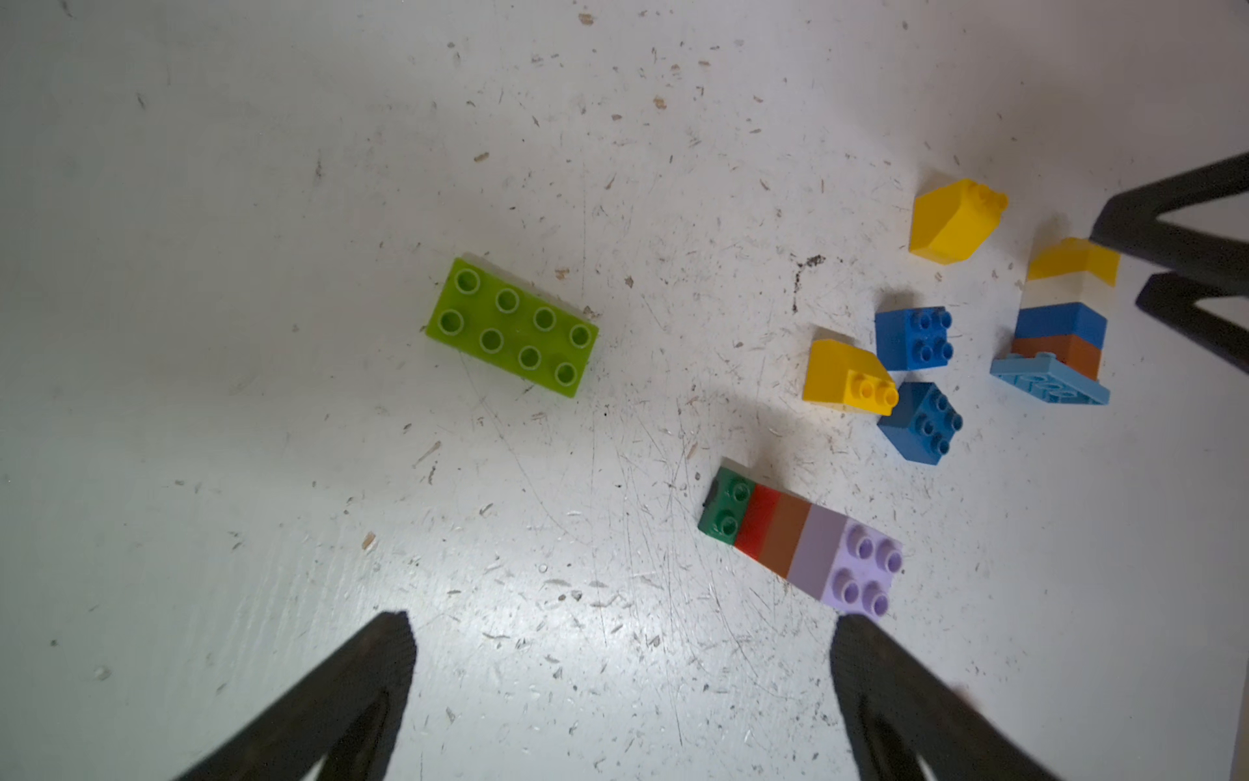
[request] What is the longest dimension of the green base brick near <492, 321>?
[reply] Somewhere around 6.2 centimeters.
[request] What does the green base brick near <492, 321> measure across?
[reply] Around 3.0 centimeters, I'd say.
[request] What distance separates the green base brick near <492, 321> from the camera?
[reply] Depth: 17.4 centimeters.
